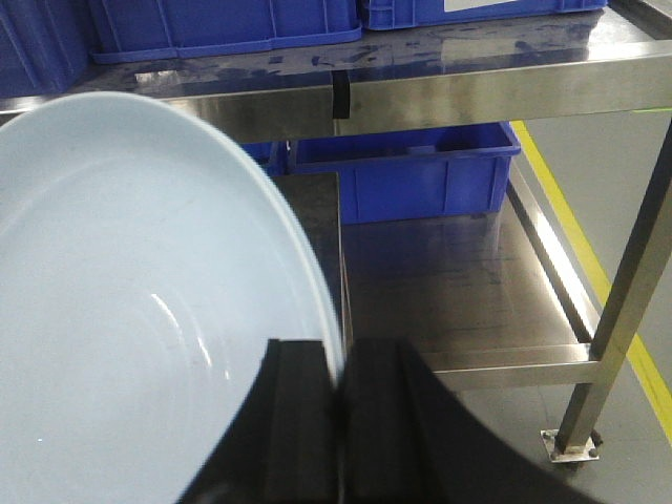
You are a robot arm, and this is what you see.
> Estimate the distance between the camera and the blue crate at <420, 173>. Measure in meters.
1.106 m
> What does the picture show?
A large, pale round object and blurry dark gripper fingers appear in front of a metal table with blue plastic crates on it.
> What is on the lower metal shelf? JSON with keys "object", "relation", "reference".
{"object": "blue plastic crate", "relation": "on", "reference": "lower metal shelf"}
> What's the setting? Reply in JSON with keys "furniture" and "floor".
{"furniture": "shiny metal table with a lower shelf", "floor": "grey with a yellow line"}
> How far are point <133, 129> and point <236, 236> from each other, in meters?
0.045 m
